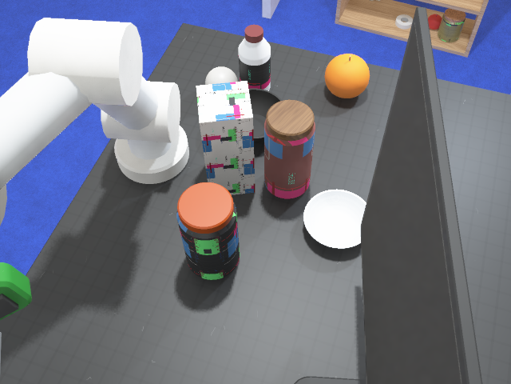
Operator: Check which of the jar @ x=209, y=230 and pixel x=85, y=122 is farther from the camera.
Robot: pixel x=85, y=122
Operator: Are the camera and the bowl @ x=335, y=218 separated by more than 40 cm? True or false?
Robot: true
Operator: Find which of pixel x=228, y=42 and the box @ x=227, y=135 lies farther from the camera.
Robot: pixel x=228, y=42
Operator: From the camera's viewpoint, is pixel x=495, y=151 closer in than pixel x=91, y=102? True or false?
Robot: false
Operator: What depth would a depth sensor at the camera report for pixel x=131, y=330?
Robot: roughly 79 cm
